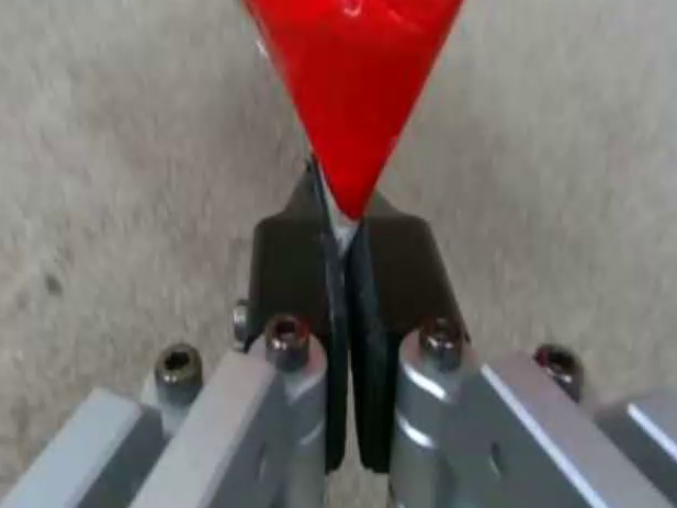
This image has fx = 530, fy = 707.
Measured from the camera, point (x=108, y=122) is 20 centimeters away.
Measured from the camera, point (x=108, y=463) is 7 centimeters away.
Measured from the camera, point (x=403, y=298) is 10 centimeters away.
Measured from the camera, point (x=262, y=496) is 8 centimeters away.
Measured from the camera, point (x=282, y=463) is 8 centimeters away.
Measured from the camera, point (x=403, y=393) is 9 centimeters away.
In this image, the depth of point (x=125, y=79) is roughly 21 centimeters.
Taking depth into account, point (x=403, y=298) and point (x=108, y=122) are 15 centimeters apart.
